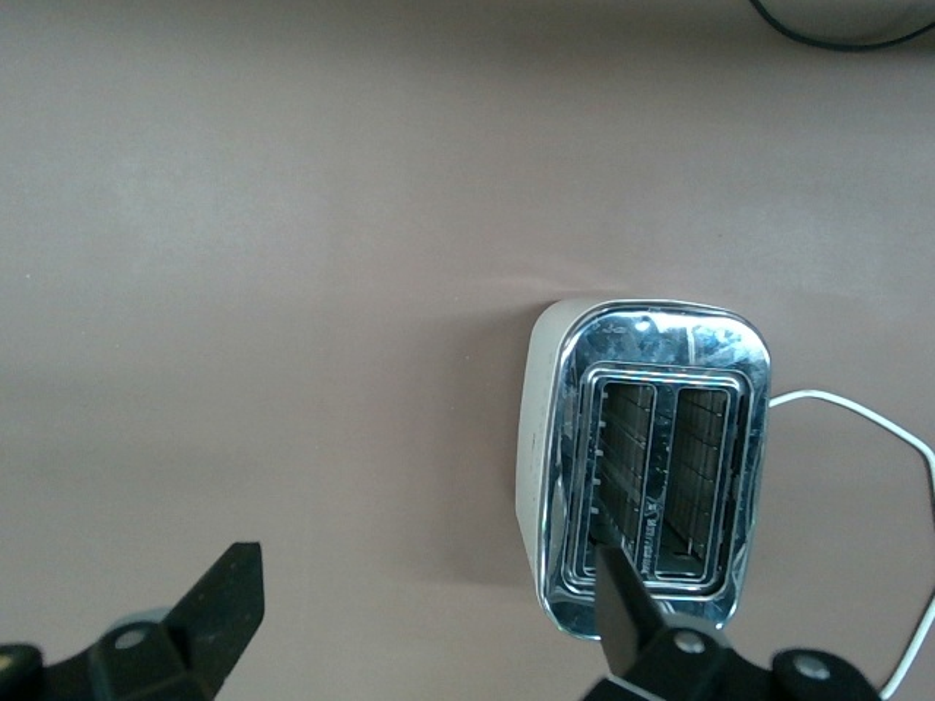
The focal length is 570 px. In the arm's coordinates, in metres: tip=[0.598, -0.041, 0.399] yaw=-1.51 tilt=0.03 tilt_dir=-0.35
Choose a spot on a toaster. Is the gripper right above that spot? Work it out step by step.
Toaster: pixel (643, 468)
Spot straight below the gripper: (451, 379)
Error right in the picture ≈ 0.136 m
Error up in the picture ≈ -0.041 m
Picture right, in the arm's axes = (cos(yaw), sin(yaw)) = (cos(-1.51), sin(-1.51)) = (0.061, -0.998)
Picture up, in the arm's axes = (-sin(yaw), cos(yaw)) = (0.998, 0.061)
Move = error right · picture right + error up · picture up = 0.136 · (0.061, -0.998) + (-0.041) · (0.998, 0.061) = (-0.033, -0.138) m
Goal = tip + move = (0.598, -0.041) + (-0.033, -0.138) = (0.565, -0.179) m
Distance to move = √((-0.033)² + (-0.138)²) = 0.142 m
Lined up (within 0.02 m)? 0.142 ≥ 0.02, so no
